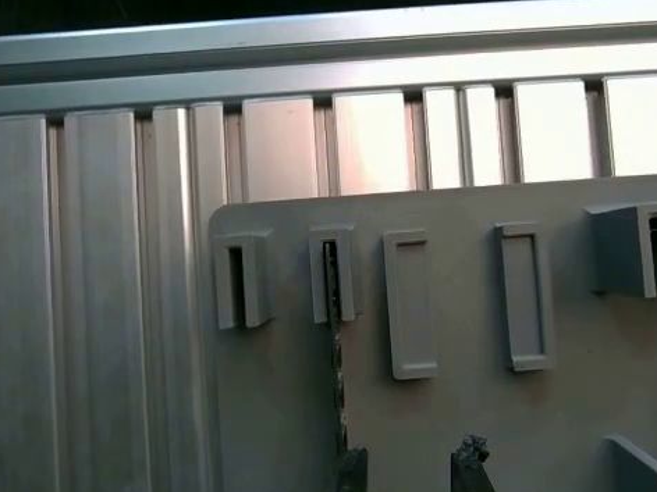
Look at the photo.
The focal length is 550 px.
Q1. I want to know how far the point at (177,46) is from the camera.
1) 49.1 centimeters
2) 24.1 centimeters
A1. 2) 24.1 centimeters

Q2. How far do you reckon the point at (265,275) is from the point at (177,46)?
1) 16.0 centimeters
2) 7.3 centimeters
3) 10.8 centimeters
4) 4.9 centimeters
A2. 3) 10.8 centimeters

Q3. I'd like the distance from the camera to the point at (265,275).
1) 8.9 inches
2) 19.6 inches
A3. 1) 8.9 inches

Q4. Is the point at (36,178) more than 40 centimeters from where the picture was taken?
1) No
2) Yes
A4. 1) No

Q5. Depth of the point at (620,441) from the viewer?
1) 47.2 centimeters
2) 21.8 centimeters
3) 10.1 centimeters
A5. 2) 21.8 centimeters

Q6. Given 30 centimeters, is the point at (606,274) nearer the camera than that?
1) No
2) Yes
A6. 2) Yes

